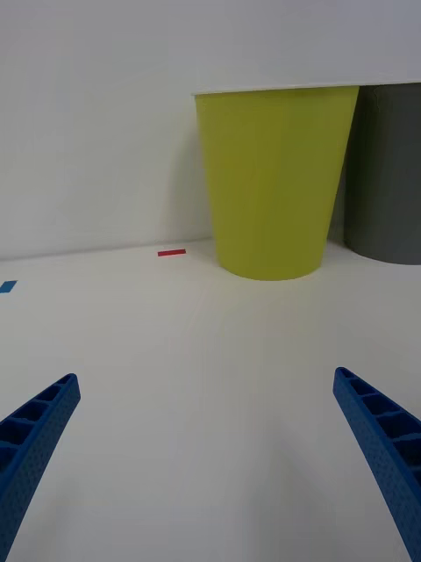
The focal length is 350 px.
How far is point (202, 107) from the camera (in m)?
0.398
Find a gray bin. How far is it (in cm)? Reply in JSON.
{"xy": [383, 164], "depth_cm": 44.3}
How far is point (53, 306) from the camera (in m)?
0.448
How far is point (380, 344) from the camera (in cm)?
33.7
